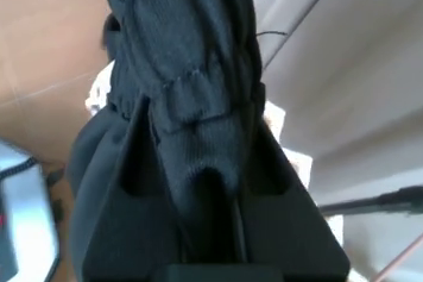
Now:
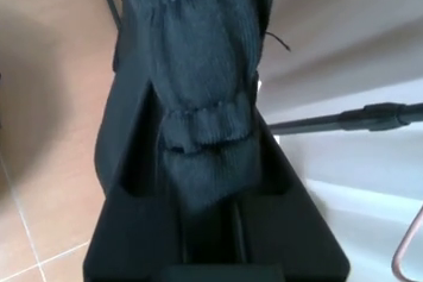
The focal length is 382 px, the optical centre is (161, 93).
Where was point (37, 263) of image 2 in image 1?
out of view
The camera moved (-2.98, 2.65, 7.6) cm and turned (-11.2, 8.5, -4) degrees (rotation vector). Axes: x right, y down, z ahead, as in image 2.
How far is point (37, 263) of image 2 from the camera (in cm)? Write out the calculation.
Same point in image 1: out of view, so can't triangulate
Depth by eye ≈ 107.0 cm
